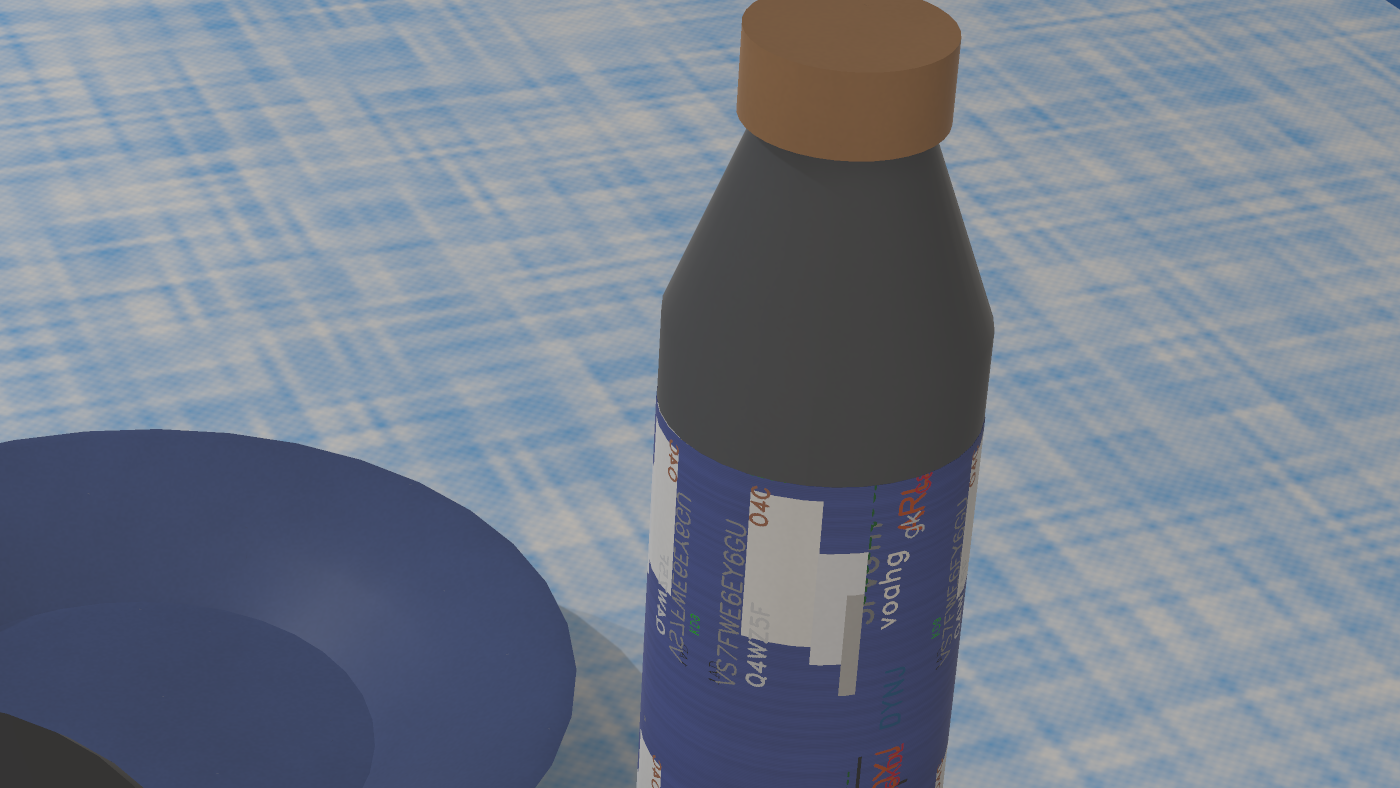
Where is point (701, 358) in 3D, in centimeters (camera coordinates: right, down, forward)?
(0.0, -0.5, 41.6)

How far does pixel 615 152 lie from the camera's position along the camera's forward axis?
0.705 meters

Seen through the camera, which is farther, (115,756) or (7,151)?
(7,151)

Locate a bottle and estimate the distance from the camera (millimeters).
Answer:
(818, 421), 411 millimeters

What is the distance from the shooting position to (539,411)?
600 mm

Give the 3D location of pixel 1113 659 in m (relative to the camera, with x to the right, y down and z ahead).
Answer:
(0.074, 0.048, 0.536)

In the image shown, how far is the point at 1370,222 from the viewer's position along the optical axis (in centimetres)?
69.3

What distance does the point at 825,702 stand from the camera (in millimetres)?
435

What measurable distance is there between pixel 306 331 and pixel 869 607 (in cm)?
22.7

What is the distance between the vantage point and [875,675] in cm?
43.5

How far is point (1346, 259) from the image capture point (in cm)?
67.7

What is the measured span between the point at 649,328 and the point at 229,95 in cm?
14.8

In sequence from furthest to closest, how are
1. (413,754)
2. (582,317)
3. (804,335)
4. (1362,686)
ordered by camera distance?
(582,317) → (1362,686) → (413,754) → (804,335)

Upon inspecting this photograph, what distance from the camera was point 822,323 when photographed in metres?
0.407

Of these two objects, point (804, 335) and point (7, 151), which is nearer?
point (804, 335)

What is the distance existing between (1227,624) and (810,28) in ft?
0.613

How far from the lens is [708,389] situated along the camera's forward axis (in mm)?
417

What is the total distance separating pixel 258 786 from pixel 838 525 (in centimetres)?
12.1
